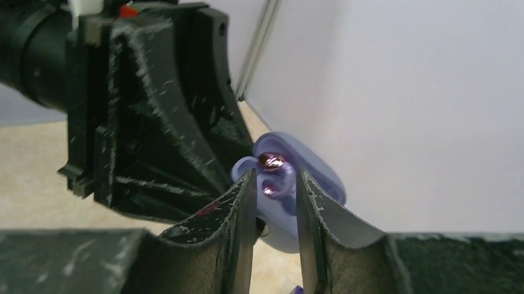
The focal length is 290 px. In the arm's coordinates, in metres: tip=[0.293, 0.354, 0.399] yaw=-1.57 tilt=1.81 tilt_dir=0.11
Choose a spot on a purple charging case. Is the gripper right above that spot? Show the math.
Purple charging case: pixel (275, 209)
Going straight down, the gripper lands at: (267, 191)
Offset right in the picture ≈ 0.006 m
Offset up in the picture ≈ -0.007 m
Picture right, in the arm's axes = (cos(yaw), sin(yaw)) = (cos(-1.57), sin(-1.57)) = (0.001, -1.000)
Picture up, in the arm's axes = (-sin(yaw), cos(yaw)) = (1.000, 0.001)
Move = offset right × picture right + offset up × picture up = 0.006 × (0.001, -1.000) + (-0.007) × (1.000, 0.001) = (-0.007, -0.006) m
Target = tip + move = (0.293, 0.354) + (-0.007, -0.006) = (0.286, 0.348) m
Distance to move = √((-0.007)² + (-0.006)²) = 0.009 m
Lined up (within 0.02 m)? 0.009 < 0.02, so yes
